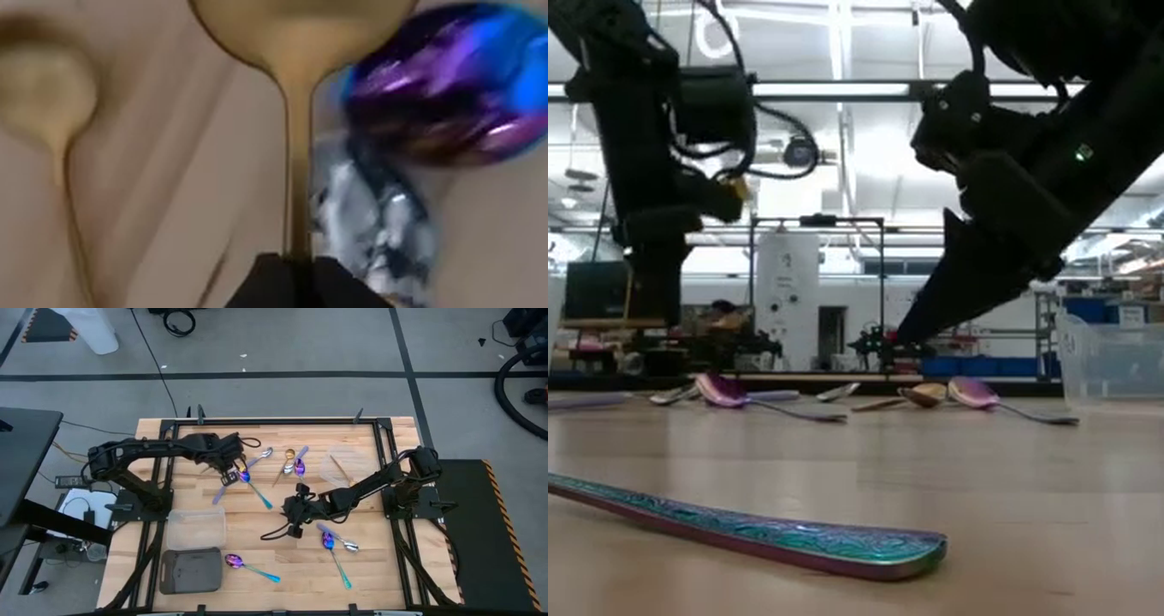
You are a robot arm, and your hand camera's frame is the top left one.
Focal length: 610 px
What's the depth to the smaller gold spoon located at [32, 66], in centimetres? 17.6cm
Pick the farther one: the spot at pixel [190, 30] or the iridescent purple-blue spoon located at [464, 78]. The spot at pixel [190, 30]
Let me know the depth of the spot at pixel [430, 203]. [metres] 0.166m
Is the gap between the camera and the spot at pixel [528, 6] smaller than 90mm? No
